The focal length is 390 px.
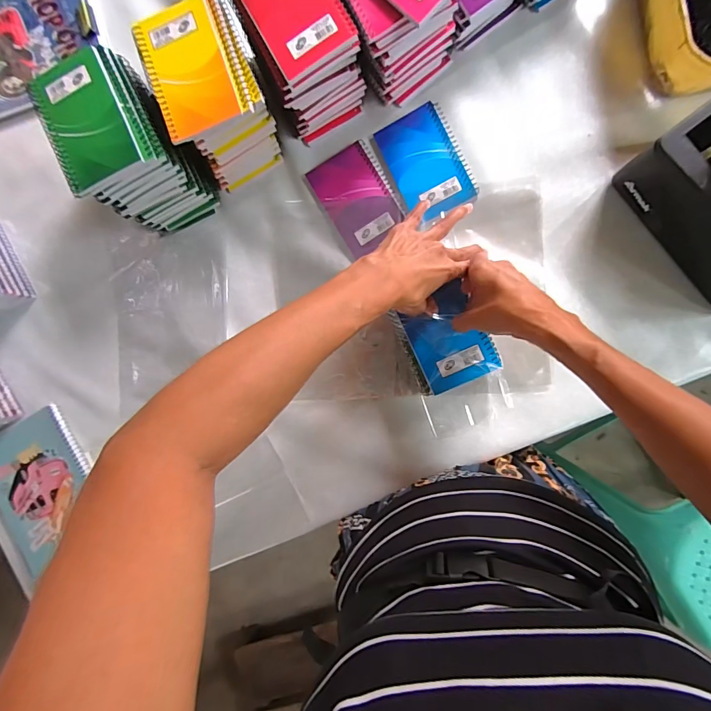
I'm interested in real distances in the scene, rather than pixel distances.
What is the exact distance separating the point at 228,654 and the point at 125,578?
1.666 m

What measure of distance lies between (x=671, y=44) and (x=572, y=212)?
0.593 feet

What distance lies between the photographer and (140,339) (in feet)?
1.768

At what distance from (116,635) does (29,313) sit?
57.3 centimetres

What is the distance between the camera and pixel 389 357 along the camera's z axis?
1.681 ft

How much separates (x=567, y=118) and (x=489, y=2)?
154 mm

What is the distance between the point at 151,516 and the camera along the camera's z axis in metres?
0.187

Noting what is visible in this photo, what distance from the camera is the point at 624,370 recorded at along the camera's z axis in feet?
0.933

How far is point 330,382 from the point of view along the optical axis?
501mm

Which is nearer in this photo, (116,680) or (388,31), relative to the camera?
(116,680)

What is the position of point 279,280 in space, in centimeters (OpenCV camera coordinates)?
(-10.1, -10.0, 51.3)

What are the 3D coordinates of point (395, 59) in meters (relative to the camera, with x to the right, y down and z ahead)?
(0.042, -0.311, 0.406)

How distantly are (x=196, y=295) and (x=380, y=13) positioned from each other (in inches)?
14.92

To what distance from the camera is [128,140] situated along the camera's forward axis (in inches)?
15.74

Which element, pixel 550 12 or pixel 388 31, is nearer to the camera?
pixel 388 31

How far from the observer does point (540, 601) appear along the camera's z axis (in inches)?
10.69

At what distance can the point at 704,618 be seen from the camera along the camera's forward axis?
68.3cm

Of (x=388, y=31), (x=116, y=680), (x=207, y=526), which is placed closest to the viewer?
(x=116, y=680)

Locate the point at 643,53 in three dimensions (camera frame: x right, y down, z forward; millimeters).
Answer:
(335, -351, 449)

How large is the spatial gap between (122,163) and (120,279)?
0.188m

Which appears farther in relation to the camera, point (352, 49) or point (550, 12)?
point (550, 12)

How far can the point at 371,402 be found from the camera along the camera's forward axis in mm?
501

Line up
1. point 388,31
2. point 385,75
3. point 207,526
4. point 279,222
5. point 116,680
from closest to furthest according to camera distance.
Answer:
point 116,680
point 207,526
point 388,31
point 385,75
point 279,222
